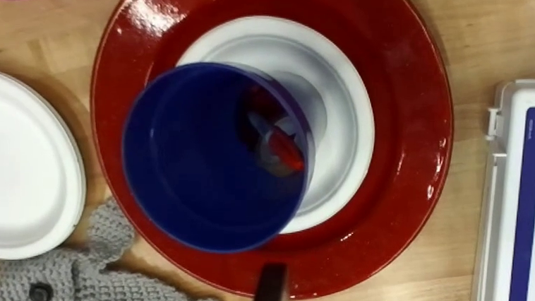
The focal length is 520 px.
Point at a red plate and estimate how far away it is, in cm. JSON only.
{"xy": [175, 6], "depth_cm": 34.2}
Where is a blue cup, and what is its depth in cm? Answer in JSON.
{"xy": [219, 145], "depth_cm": 33.2}
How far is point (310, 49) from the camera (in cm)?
34.9
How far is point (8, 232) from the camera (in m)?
0.42
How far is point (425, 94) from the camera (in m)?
0.34
